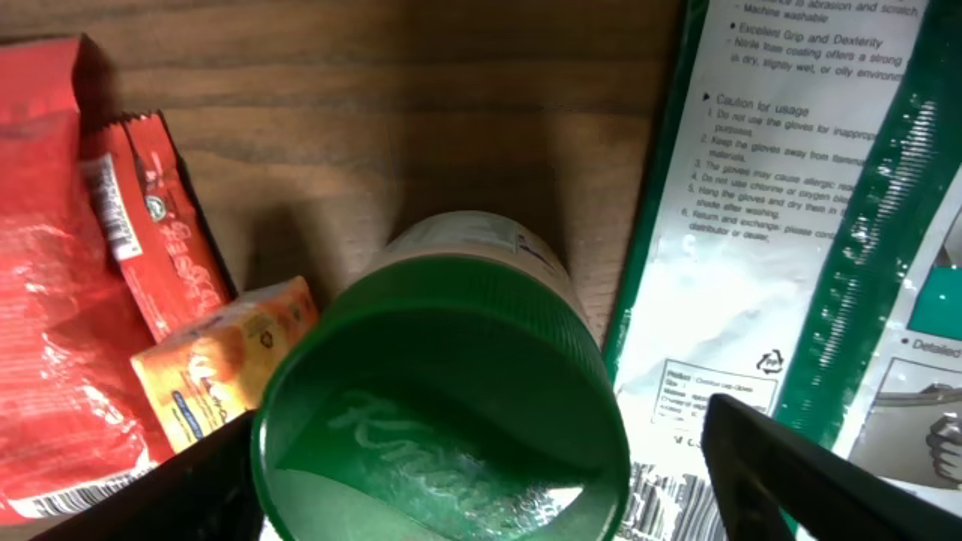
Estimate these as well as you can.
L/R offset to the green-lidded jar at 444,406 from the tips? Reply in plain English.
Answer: Lining my fingers up with the green-lidded jar at 444,406 takes a sideways move of 0.5 centimeters left.
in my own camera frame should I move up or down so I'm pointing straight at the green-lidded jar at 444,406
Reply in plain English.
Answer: To face the green-lidded jar at 444,406 head-on, the arm should shift in its camera frame up.
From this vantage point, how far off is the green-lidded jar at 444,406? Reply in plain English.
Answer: Along the camera's viewing axis, the green-lidded jar at 444,406 is 7.6 centimeters out.
